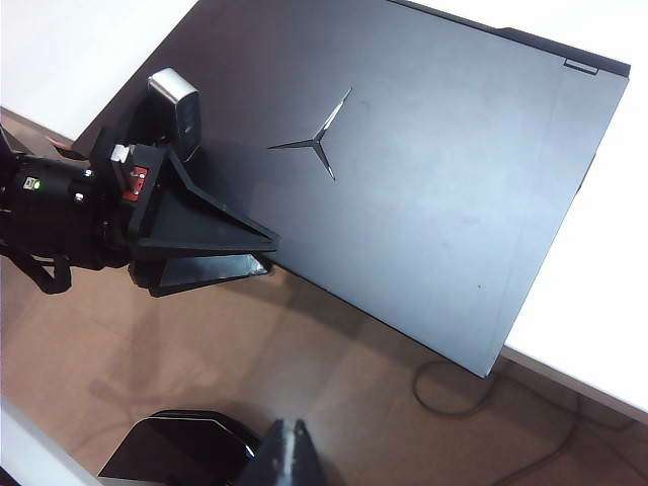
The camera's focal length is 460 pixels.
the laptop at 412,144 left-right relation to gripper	Right.
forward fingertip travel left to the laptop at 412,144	267 mm.
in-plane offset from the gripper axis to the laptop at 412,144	65 mm right, 35 mm down.
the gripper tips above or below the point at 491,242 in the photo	Below.
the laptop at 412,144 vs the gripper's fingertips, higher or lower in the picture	Higher.
